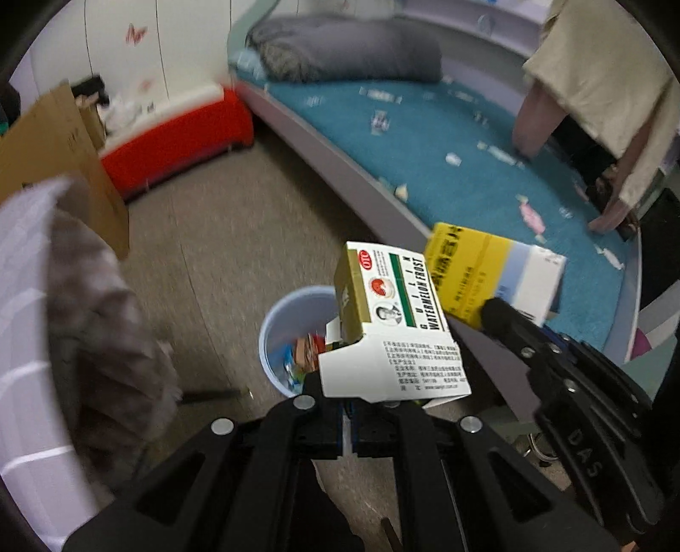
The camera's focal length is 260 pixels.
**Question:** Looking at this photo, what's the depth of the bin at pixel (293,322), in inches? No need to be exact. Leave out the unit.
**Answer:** 24

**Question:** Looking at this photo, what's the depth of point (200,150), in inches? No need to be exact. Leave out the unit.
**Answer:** 42

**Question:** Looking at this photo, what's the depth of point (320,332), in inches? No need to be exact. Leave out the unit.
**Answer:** 27

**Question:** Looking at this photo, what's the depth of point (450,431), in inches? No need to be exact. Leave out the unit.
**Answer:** 3

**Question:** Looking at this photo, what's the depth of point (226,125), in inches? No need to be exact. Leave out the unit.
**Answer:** 41

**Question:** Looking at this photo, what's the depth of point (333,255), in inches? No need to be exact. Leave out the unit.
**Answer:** 37

